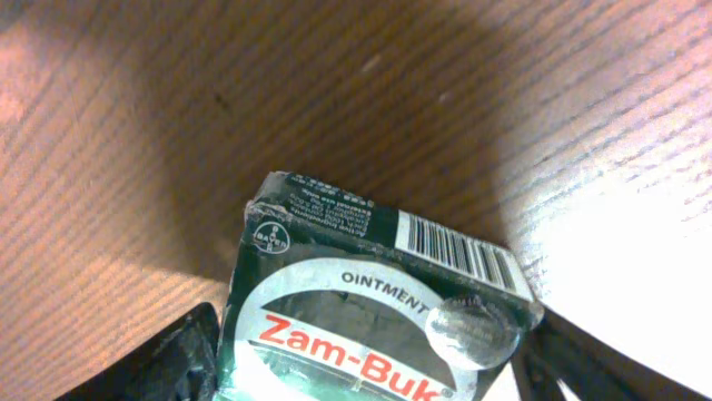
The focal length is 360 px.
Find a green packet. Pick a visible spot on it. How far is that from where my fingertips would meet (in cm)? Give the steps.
Where the fingertips would meet: at (351, 331), depth: about 9.5 cm
Green packet: at (384, 310), depth: about 7.5 cm
Forward = object depth - fingertip depth = 7.5 - 9.5 = -2.0 cm
Right of the fingertips: about 0.7 cm
Down from the fingertips: about -1.2 cm
Distance = sqrt(forward^2 + right^2 + down^2) = sqrt((-2.0)^2 + 0.7^2 + (-1.2)^2) = 2.4 cm
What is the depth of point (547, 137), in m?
0.08
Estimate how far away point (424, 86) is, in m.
0.08
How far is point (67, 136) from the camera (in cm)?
10.4
